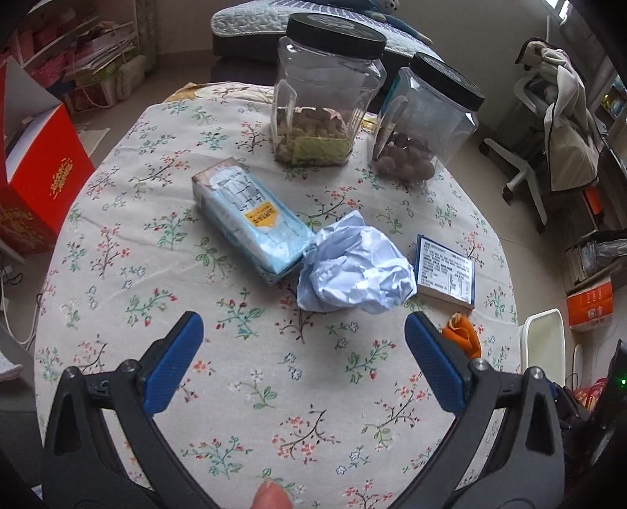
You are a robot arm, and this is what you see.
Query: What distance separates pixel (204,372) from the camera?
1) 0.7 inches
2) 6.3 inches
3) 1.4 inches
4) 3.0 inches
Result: 2
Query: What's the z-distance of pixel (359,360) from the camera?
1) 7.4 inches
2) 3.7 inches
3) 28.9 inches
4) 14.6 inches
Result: 1
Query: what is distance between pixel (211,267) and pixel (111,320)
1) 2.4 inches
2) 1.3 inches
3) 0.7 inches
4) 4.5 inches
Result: 4
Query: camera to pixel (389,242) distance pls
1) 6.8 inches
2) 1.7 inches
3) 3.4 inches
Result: 1
